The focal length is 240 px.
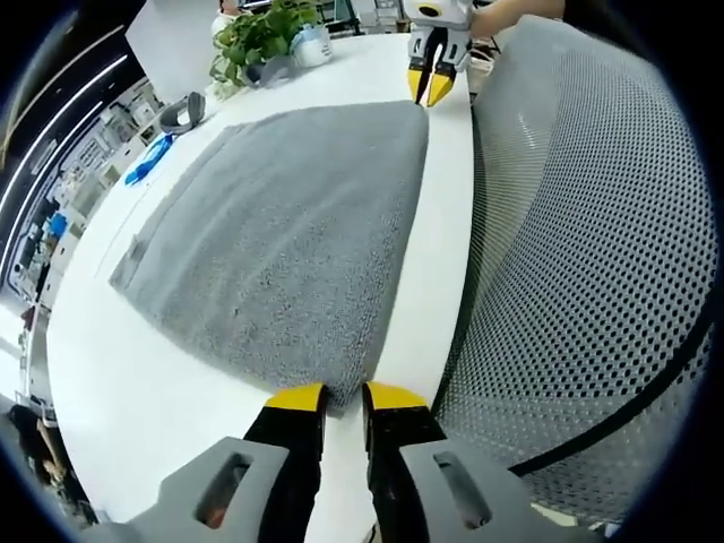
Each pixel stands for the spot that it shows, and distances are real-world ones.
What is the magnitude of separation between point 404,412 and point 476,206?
0.554 ft

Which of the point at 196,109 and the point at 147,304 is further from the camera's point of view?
the point at 196,109

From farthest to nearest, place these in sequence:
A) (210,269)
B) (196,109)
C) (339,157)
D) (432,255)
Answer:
(196,109) > (339,157) > (210,269) > (432,255)

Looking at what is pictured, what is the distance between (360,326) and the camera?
14.0 cm

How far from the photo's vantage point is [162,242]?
228mm

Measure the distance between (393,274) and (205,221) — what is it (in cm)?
20.6

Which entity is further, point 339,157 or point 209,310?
point 339,157

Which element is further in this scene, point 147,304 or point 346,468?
point 147,304

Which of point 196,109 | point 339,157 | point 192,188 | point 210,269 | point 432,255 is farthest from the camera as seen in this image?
point 196,109

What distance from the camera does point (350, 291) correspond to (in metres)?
0.15

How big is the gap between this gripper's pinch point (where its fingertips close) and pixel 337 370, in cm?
0.9

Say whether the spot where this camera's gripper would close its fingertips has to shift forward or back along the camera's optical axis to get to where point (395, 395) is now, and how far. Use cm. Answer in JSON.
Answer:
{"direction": "back", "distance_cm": 3.1}

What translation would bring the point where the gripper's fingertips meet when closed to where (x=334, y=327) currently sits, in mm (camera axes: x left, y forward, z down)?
(9, 18, -19)

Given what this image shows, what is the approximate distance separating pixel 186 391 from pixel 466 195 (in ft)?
0.90

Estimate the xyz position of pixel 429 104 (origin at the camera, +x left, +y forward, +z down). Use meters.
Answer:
(-0.097, 0.234, -0.215)

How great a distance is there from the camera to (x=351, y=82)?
361 mm

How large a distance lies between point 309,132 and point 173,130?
1.885ft

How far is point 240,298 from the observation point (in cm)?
16.4

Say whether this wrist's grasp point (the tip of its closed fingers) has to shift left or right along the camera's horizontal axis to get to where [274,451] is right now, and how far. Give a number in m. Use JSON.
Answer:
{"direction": "left", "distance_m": 0.020}

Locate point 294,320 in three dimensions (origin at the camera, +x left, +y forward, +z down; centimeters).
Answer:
(3.7, 14.9, 2.9)

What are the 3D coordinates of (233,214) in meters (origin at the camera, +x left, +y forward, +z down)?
(0.119, 0.213, -0.061)

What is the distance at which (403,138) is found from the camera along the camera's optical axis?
0.22m

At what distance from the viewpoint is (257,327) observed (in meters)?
0.15

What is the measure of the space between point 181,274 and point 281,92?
477 mm

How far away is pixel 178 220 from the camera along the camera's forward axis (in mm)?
239

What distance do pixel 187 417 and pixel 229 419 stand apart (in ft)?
0.15

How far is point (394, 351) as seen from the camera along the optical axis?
130 mm
